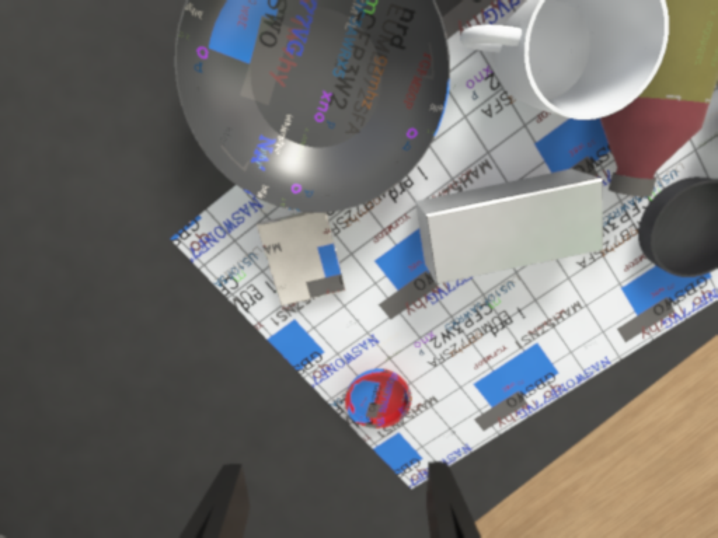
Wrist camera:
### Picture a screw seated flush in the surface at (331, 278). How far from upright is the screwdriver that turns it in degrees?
0°

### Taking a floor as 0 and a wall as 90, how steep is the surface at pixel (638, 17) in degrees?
86°

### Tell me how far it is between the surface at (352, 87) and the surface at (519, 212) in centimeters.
15.4 cm

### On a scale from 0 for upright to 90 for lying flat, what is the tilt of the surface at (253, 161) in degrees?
46°

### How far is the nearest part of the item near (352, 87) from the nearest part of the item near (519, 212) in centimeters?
3.1 cm

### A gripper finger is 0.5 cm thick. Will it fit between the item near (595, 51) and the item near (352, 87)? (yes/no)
yes

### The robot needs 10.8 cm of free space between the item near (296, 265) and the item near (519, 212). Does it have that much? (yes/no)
no

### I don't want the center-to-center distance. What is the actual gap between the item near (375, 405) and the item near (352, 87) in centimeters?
16.5 cm

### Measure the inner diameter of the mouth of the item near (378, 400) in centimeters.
5.5 cm

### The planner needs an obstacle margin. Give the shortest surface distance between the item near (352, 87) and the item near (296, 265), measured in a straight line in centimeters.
2.3 cm

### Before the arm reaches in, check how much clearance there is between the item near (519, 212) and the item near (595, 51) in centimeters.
5.0 cm

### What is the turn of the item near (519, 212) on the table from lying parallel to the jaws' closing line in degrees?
9°

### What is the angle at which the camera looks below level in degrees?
69°

